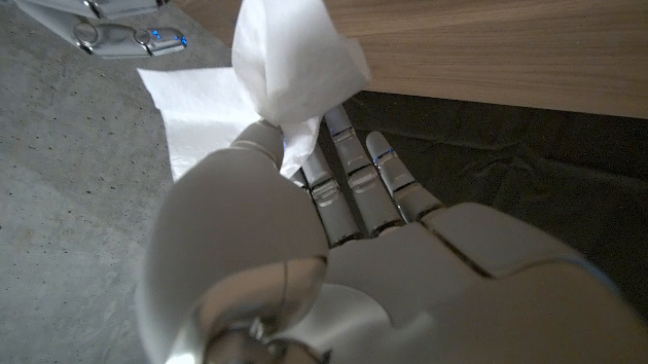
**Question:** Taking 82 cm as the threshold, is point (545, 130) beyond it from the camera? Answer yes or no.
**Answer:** No

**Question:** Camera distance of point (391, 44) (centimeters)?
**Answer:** 37.9 cm

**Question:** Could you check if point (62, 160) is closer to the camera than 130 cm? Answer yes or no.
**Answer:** Yes

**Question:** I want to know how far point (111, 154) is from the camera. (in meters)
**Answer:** 0.737 m

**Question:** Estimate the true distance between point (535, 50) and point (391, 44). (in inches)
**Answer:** 7.2 in

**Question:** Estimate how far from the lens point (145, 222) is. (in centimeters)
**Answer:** 84.0 cm

